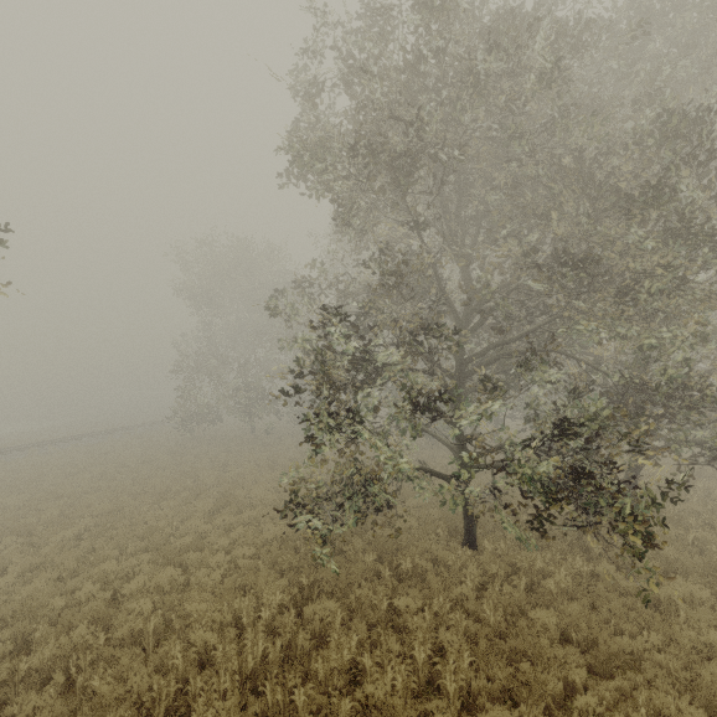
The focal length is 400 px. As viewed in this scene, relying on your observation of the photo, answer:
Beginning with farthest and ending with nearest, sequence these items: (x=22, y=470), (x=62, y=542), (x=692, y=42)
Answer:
(x=22, y=470)
(x=62, y=542)
(x=692, y=42)

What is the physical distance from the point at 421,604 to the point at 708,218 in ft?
29.9

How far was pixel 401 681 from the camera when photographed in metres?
6.01

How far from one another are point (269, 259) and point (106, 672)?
2869 cm

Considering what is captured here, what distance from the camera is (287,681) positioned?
19.7 ft

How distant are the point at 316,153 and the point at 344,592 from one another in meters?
10.4

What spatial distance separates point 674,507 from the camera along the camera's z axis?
42.7 feet

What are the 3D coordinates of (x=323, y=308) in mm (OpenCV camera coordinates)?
(-689, -959, 7678)

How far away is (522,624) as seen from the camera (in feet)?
23.9

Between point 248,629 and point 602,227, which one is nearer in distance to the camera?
point 248,629

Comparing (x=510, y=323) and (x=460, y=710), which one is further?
(x=510, y=323)

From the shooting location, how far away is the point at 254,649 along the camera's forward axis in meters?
6.83

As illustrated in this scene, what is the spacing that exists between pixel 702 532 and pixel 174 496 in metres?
18.8

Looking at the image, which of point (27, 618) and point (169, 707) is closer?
point (169, 707)

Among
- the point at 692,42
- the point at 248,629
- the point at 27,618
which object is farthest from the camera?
the point at 692,42

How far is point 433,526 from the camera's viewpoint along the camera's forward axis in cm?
1235

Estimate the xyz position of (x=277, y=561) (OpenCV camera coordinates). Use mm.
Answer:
(-2266, 5646, 10872)

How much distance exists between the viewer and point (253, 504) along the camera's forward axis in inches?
619

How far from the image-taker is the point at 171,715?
6.03 metres

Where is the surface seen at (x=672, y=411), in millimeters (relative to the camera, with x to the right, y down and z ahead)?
(7826, 1328, 9944)

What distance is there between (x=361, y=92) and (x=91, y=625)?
13.9 m

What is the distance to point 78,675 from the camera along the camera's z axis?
22.1ft
